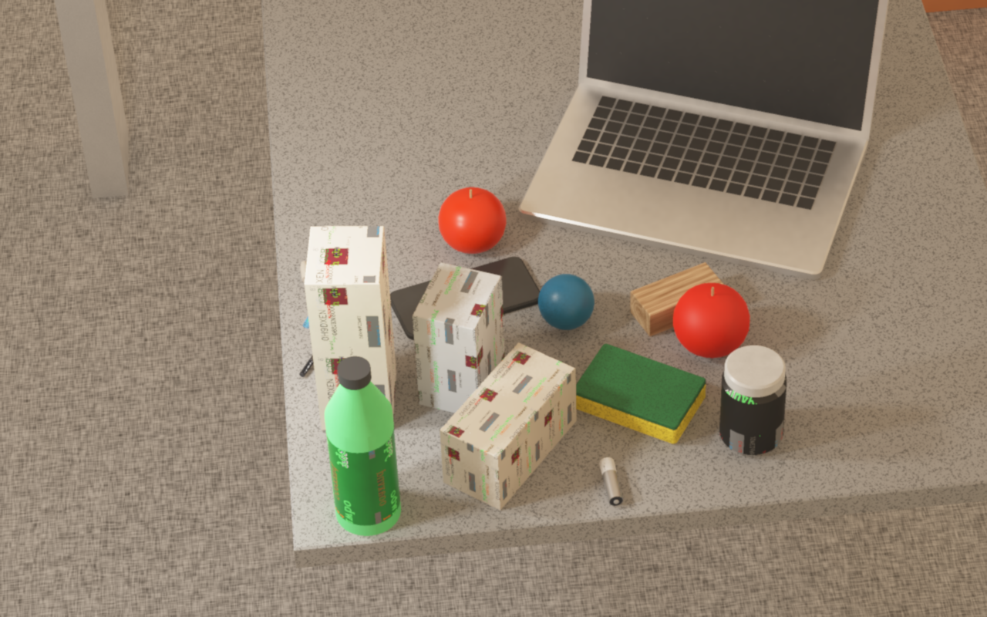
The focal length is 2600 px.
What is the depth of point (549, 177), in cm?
276.6
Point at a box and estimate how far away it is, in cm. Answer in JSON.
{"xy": [349, 307], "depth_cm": 241.4}
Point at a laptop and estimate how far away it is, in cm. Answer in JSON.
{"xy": [716, 127], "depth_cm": 281.3}
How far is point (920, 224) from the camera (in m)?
2.71
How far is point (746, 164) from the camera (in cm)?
277.0
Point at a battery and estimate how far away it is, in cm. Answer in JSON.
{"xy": [611, 481], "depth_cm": 246.0}
